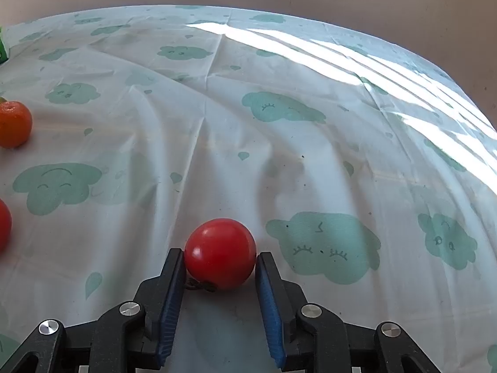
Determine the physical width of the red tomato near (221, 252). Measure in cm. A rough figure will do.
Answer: 3
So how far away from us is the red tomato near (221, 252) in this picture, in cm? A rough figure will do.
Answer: 10
